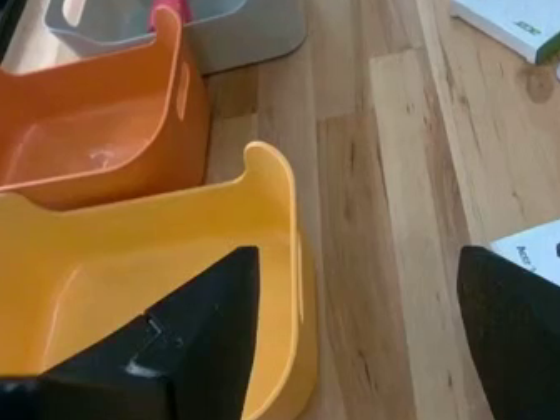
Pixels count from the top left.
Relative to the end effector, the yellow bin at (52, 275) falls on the left.
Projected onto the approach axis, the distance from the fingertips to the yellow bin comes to 8.3 in.
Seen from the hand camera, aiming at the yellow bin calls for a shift down.
